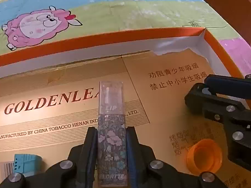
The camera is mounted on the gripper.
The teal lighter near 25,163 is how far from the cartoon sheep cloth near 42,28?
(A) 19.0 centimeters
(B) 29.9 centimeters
(A)

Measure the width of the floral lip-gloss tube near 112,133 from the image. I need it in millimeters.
19 millimeters

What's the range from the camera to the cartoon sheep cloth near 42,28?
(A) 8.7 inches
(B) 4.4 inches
(A)

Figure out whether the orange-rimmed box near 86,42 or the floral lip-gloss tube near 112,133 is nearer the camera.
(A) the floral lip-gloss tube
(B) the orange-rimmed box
(A)

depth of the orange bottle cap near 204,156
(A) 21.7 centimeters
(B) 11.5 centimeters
(B)

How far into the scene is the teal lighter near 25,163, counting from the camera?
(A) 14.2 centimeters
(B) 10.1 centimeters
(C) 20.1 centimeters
(B)

